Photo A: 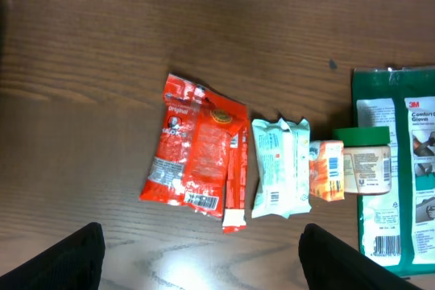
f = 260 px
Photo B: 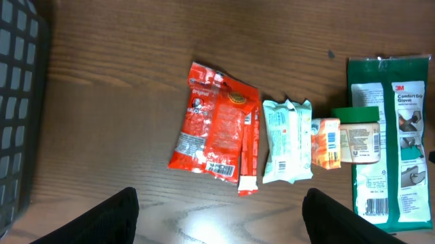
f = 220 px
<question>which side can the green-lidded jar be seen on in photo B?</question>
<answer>Right</answer>
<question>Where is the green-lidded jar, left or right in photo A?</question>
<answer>Right</answer>
